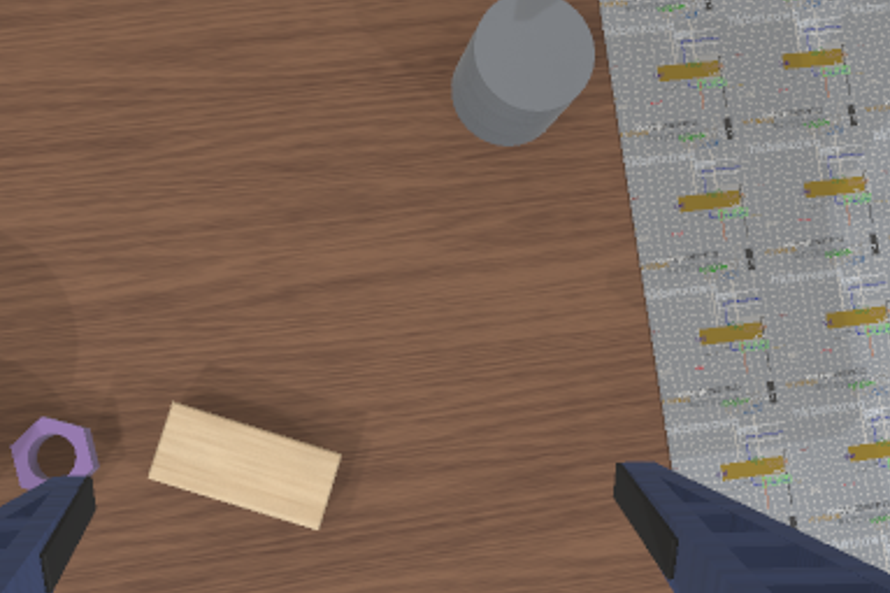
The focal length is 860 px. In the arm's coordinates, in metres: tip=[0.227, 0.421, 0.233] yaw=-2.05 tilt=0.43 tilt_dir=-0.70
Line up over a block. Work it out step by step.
Block: at (245, 466)
Spot straight below the gripper: (292, 466)
Gap right in the picture ≈ -0.017 m
Gap up in the picture ≈ 0.000 m
Picture right, in the arm's axes = (cos(yaw), sin(yaw)) = (cos(-2.05), sin(-2.05)) = (-0.461, -0.887)
Picture up, in the arm's axes = (-sin(yaw), cos(yaw)) = (0.887, -0.461)
Move = gap right × picture right + gap up × picture up = -0.017 × (-0.461, -0.887) + 0.000 × (0.887, -0.461) = (0.008, 0.015) m
Goal = tip + move = (0.227, 0.421) + (0.008, 0.015) = (0.235, 0.436) m
Distance to move = √(0.008² + 0.015²) = 0.017 m
Lined up already (within 0.02 m)? 0.017 < 0.02, so yes
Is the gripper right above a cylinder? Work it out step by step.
Cylinder: at (521, 68)
Spot straight below the gripper: (292, 466)
Gap right in the picture ≈ 0.084 m
Gap up in the picture ≈ 0.138 m
Picture right, in the arm's axes = (cos(yaw), sin(yaw)) = (cos(-2.05), sin(-2.05)) = (-0.461, -0.887)
Picture up, in the arm's axes = (-sin(yaw), cos(yaw)) = (0.887, -0.461)
Move = gap right × picture right + gap up × picture up = 0.084 × (-0.461, -0.887) + 0.138 × (0.887, -0.461) = (0.084, -0.138) m
Goal = tip + move = (0.227, 0.421) + (0.084, -0.138) = (0.311, 0.283) m
Distance to move = √(0.084² + (-0.138)²) = 0.162 m
Lined up (within 0.02 m)? 0.162 ≥ 0.02, so no
